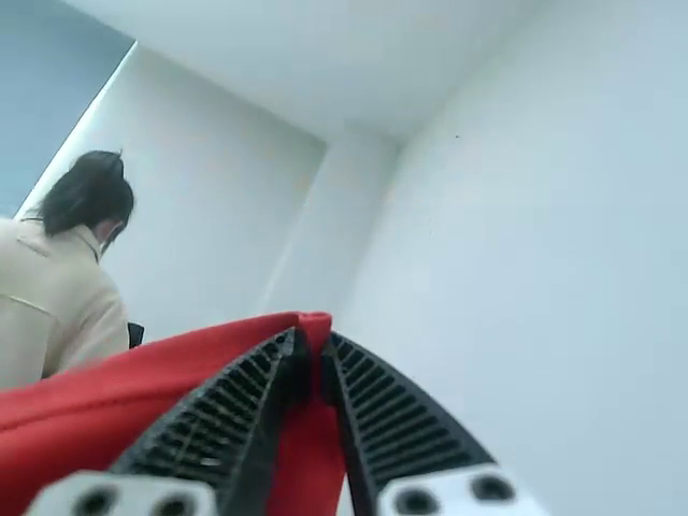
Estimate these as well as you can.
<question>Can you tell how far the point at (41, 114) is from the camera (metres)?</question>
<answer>approximately 1.49 m</answer>
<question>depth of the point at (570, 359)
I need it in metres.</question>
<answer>approximately 0.54 m</answer>
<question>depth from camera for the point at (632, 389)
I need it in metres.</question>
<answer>approximately 0.45 m</answer>
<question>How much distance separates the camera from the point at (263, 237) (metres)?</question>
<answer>approximately 1.57 m</answer>
